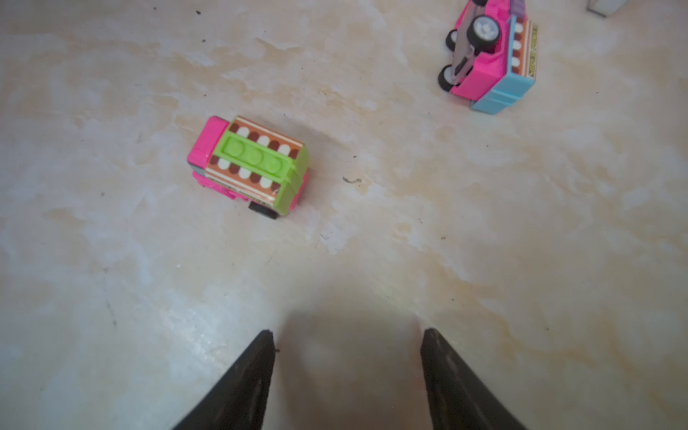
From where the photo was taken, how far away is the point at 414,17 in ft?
0.458

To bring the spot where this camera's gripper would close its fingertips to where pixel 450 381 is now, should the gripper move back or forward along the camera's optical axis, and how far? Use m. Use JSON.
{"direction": "back", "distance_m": 0.017}

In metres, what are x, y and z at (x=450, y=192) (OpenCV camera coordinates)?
(0.051, -0.007, 0.118)

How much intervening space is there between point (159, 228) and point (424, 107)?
14.4cm

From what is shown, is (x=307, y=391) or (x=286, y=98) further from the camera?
(x=286, y=98)

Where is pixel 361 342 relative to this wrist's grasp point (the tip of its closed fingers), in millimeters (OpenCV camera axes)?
(7, 4, 9)

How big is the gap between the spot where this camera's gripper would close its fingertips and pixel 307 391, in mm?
27

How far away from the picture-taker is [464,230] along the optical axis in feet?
0.373

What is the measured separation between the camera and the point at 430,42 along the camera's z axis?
13.6 cm

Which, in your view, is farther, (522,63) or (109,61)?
(109,61)

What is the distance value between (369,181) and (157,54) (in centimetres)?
13.7

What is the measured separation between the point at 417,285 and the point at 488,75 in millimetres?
93

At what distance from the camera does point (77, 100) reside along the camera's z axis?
128 mm

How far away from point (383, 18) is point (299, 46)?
0.169 feet

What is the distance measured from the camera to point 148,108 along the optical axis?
0.418 feet

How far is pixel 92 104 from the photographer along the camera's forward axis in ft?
0.420

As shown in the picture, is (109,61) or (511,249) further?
(109,61)

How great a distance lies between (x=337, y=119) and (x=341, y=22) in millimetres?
58

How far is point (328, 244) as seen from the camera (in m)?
0.113

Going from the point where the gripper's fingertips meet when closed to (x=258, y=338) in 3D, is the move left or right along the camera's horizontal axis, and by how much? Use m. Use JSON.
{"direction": "left", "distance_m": 0.033}

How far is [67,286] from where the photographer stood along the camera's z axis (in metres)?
0.109

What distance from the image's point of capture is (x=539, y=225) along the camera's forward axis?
11.4 centimetres

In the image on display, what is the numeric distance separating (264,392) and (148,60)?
0.169 m

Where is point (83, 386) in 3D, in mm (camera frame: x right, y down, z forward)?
(-109, 70, 101)

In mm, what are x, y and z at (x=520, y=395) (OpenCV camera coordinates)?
(72, 73, 100)
